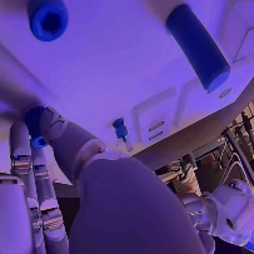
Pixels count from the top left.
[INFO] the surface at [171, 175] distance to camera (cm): 166.2
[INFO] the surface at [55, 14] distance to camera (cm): 5.3
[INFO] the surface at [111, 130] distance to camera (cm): 20.0
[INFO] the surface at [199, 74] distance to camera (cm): 8.7
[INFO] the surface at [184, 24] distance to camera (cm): 8.9
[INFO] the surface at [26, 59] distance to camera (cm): 7.3
